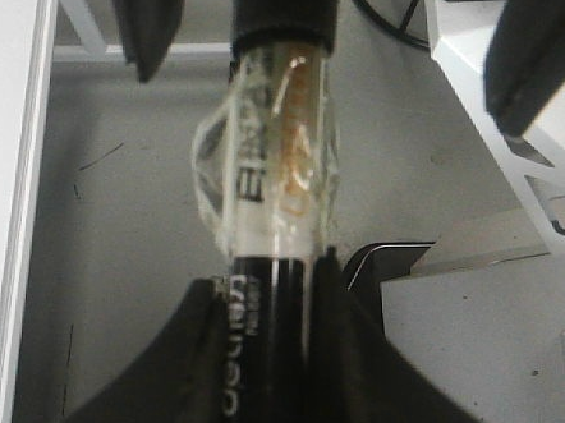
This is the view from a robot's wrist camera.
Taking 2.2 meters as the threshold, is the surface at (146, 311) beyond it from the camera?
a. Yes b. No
b. No
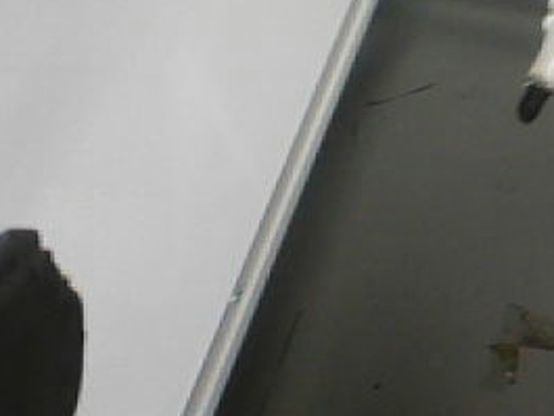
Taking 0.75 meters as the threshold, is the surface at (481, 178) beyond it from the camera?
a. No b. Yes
b. Yes
